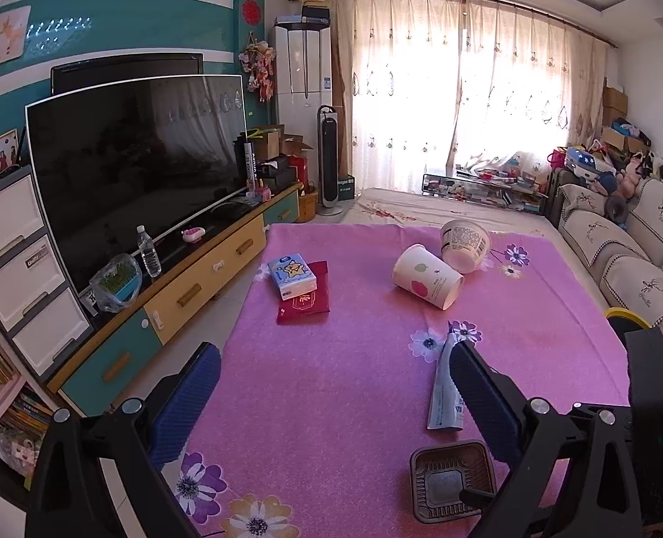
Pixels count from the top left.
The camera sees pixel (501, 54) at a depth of 1776 mm.
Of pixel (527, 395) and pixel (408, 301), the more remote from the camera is pixel (408, 301).
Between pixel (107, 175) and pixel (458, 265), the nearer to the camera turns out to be pixel (458, 265).
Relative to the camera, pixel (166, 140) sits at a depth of 1239 mm.
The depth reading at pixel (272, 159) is 1995 mm.
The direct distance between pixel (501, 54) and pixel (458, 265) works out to 2843 mm.
